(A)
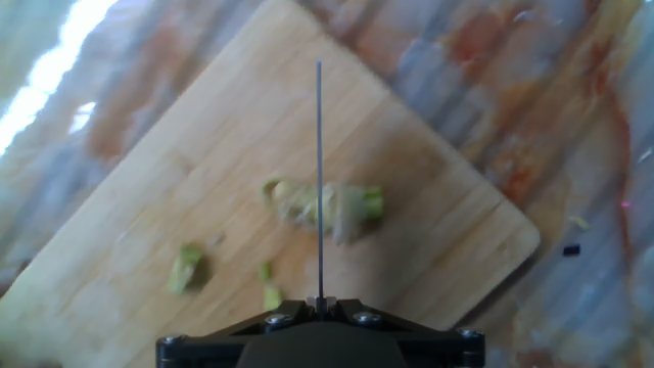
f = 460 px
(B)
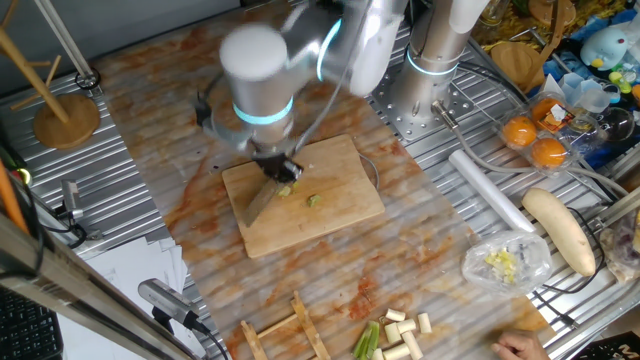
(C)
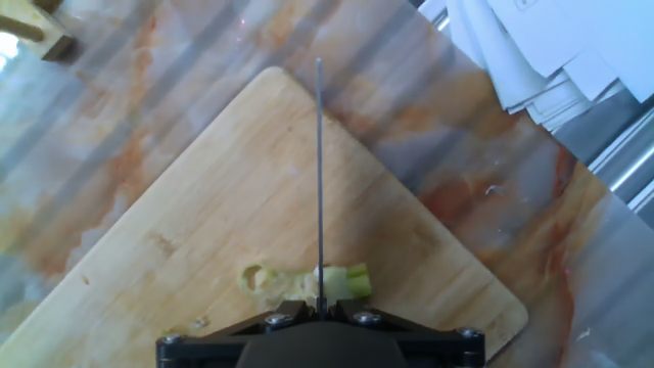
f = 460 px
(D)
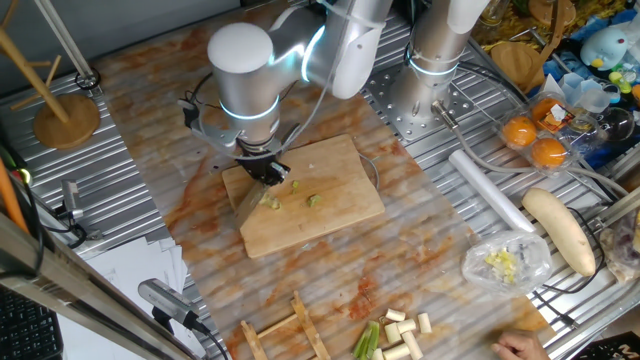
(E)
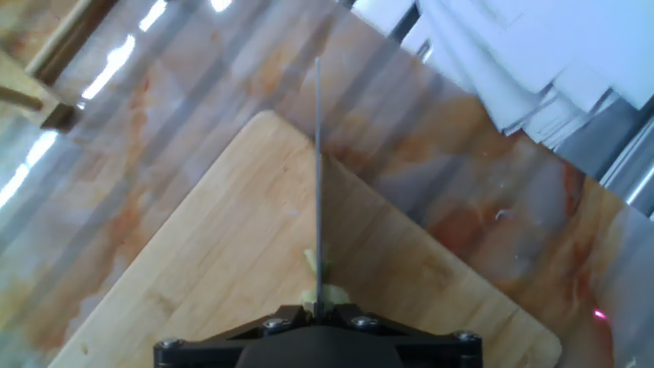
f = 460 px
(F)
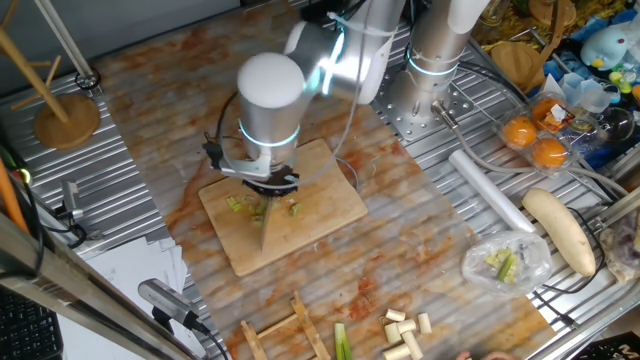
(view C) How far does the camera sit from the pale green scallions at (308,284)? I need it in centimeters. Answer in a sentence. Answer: Its depth is about 29.6 cm.
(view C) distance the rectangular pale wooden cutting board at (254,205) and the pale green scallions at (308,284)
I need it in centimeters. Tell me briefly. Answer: Somewhere around 6.1 cm.
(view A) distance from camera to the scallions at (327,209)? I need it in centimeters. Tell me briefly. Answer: Estimated at 30.0 cm.
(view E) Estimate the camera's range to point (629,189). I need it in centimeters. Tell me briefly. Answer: 29.5 cm, roughly.
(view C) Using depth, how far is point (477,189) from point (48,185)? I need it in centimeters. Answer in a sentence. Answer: My estimate is 28.3 cm.
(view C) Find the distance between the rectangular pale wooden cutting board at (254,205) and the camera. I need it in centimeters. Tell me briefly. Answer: Roughly 29.0 cm.
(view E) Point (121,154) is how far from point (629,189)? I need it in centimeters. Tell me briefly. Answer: Roughly 32.7 cm in a straight line.
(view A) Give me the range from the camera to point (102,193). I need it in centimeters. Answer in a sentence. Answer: The depth is 30.9 cm.
